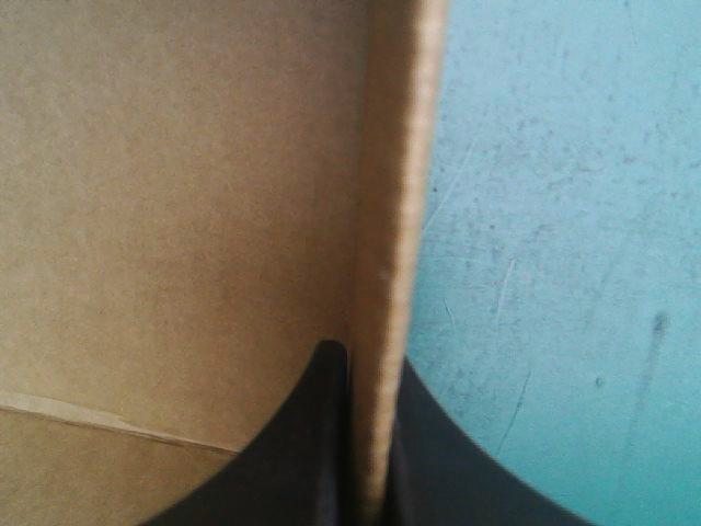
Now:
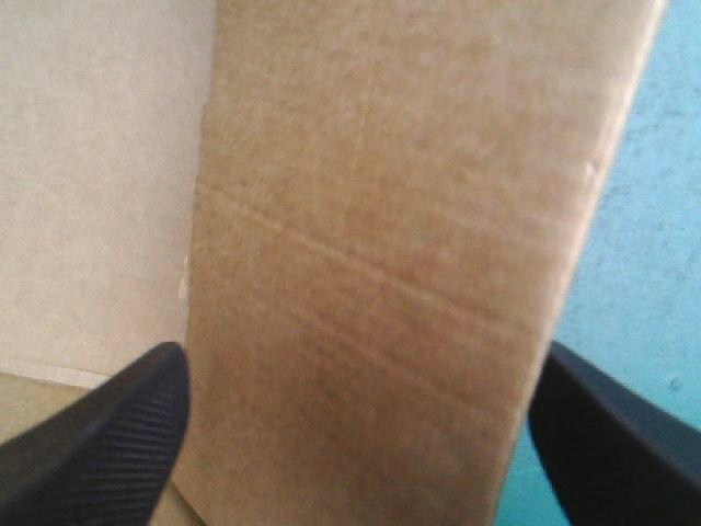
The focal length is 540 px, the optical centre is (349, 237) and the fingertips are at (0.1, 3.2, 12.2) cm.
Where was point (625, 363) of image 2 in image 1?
[559, 365]
